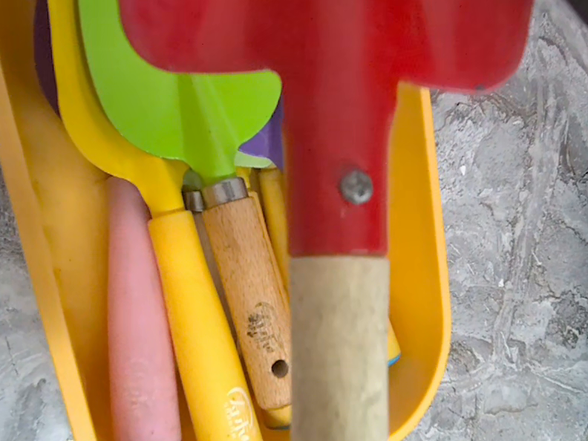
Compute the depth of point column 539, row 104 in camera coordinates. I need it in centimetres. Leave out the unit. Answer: 36.1
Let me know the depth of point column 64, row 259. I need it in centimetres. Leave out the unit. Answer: 20.2
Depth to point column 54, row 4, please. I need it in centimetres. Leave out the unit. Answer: 16.1
